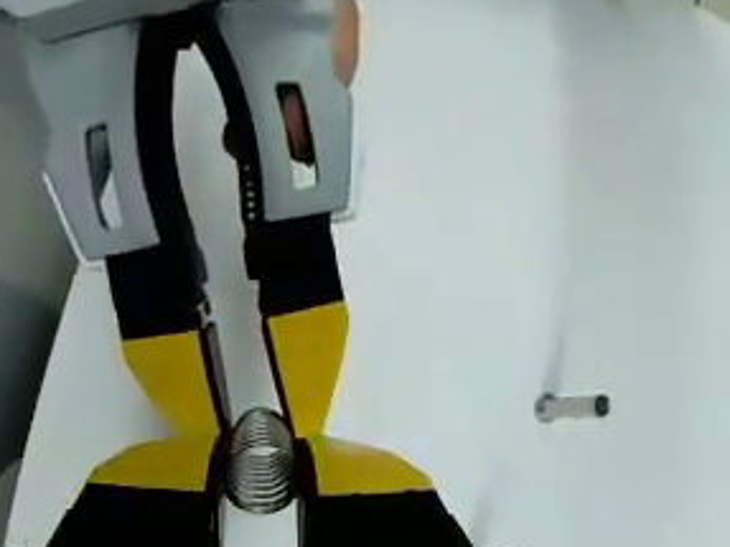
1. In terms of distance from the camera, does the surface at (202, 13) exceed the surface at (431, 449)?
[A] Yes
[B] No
B
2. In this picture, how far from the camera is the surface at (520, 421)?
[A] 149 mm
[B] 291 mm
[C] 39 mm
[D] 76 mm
B
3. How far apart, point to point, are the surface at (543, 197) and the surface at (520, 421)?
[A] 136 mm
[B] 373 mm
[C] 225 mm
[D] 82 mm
A
